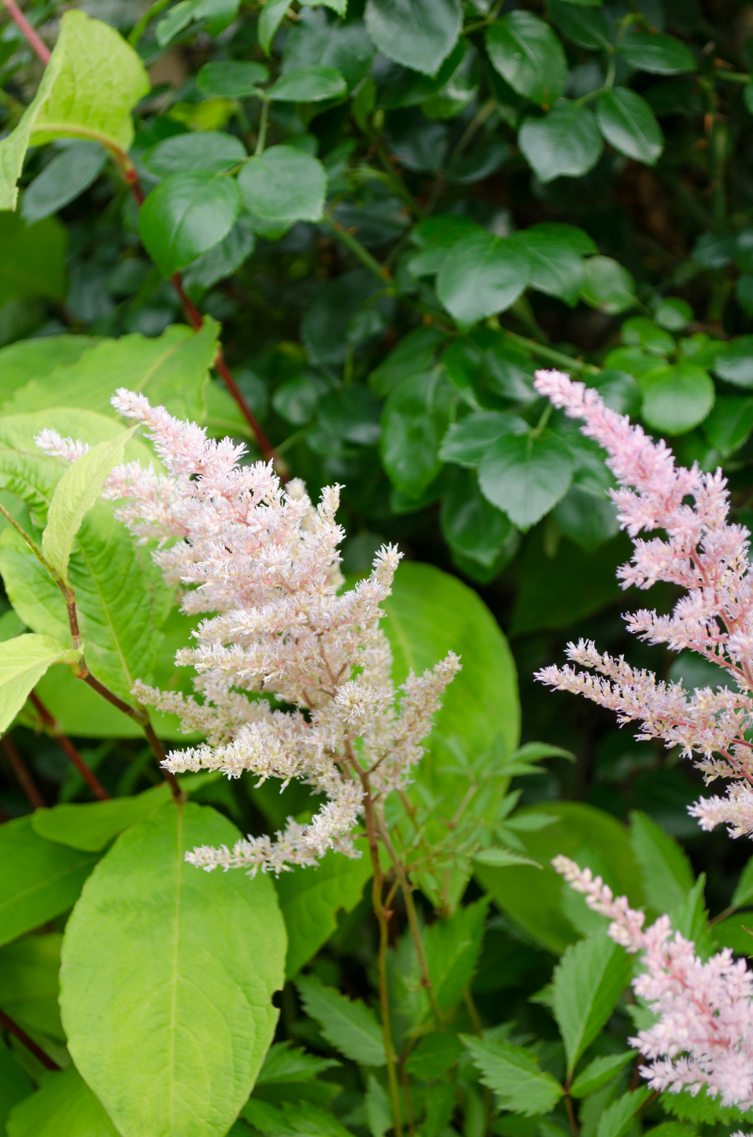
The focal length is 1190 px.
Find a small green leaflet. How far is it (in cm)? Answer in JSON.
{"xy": [79, 497], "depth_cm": 35.8}
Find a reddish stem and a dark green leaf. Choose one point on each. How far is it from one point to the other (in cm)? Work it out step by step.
Reddish stem: pixel (69, 749), depth ≈ 49.3 cm
Dark green leaf: pixel (196, 152), depth ≈ 48.5 cm
Offset in the image plane ≈ 25.0 cm
Depth offset = 49.3 - 48.5 = 0.8 cm
Straight-line distance = √(offset in the image plane² + depth offset²) = √(25.0² + 0.8²) = 25.0 cm
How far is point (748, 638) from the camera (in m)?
0.32
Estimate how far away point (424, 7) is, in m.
0.47
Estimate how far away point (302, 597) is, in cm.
33.3
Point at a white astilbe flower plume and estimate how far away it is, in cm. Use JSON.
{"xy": [273, 636], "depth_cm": 34.7}
